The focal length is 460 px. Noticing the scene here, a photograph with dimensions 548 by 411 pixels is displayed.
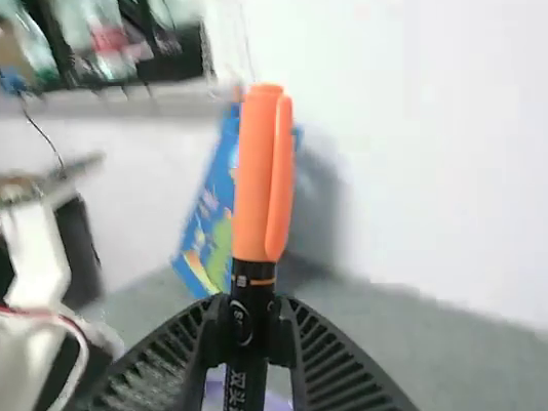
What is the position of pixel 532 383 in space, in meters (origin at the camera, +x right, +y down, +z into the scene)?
(0.239, 0.166, 0.422)

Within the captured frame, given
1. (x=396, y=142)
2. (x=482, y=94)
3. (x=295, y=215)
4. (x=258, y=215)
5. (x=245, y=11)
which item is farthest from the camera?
(x=295, y=215)

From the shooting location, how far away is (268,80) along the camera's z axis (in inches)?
25.36

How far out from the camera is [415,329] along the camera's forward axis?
51.8 centimetres

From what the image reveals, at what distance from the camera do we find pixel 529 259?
1.610ft

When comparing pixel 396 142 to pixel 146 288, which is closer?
pixel 396 142

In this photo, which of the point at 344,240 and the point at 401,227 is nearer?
the point at 401,227

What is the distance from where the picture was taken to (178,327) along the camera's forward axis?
0.356 feet

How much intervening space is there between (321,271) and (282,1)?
366 mm

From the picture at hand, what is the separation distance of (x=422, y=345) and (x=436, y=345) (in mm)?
15

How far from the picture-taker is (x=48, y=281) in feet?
0.618

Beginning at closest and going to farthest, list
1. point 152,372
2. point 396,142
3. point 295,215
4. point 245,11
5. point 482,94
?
1. point 152,372
2. point 482,94
3. point 396,142
4. point 245,11
5. point 295,215

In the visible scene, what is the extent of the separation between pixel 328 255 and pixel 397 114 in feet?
0.803

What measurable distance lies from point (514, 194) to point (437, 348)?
0.594 feet

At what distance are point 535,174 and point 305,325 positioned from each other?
43.1 centimetres

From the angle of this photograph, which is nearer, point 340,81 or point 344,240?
point 340,81

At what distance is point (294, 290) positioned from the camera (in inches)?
24.92

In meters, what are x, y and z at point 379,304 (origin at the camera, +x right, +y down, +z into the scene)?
(0.131, 0.124, 0.573)

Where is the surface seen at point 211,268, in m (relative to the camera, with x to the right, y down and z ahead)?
(-0.082, 0.082, 0.607)

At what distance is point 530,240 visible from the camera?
48.3cm

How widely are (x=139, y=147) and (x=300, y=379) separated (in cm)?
86.3

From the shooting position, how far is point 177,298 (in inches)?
26.23

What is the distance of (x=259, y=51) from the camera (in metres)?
0.640
